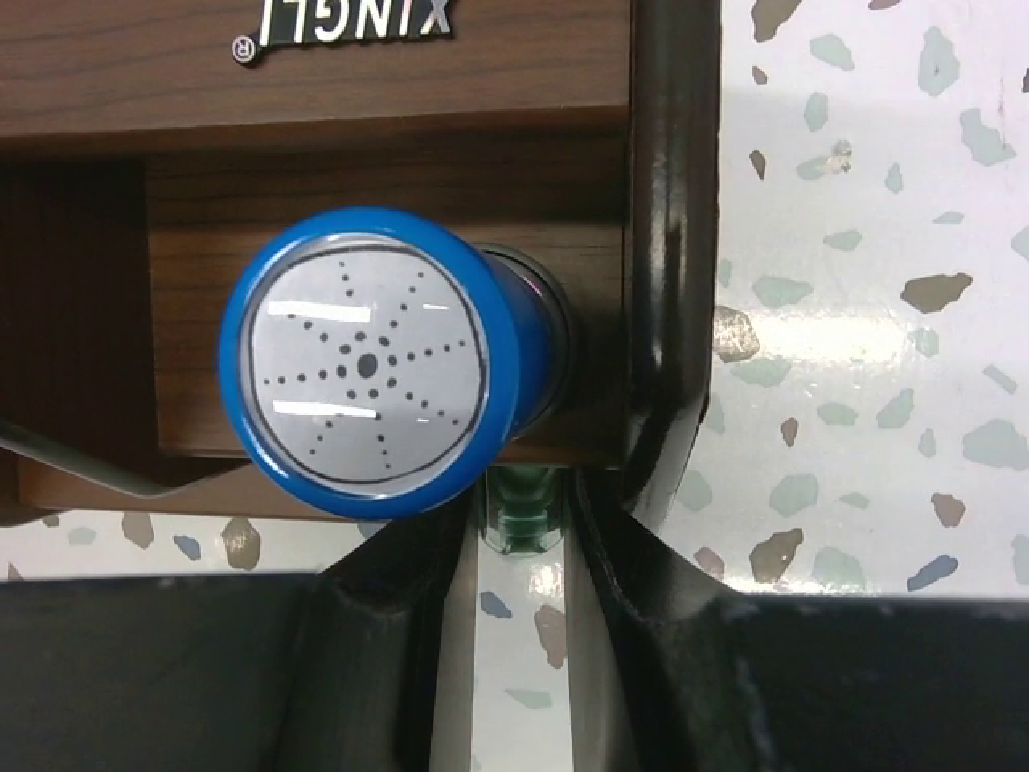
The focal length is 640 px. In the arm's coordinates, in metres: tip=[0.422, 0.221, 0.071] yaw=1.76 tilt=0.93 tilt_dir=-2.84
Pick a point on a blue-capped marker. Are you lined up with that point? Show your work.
Blue-capped marker: at (367, 362)
Where the gripper would land if lowered straight down: (521, 471)
Offset right in the image: about 0.002 m
Offset up in the image: about 0.017 m
Image right, in the arm's axes = (cos(yaw), sin(yaw)) = (cos(1.76), sin(1.76)) = (-0.188, 0.982)
Image up, in the arm's axes = (-sin(yaw), cos(yaw)) = (-0.982, -0.188)
Move = offset right * image right + offset up * image up = 0.002 * (-0.188, 0.982) + 0.017 * (-0.982, -0.188) = (-0.017, -0.001) m
New position = tip + move = (0.422, 0.221) + (-0.017, -0.001) = (0.405, 0.220) m
Distance to move = sqrt((-0.017)^2 + (-0.001)^2) = 0.017 m
Lined up (within 0.02 m)? 0.017 < 0.02, so yes
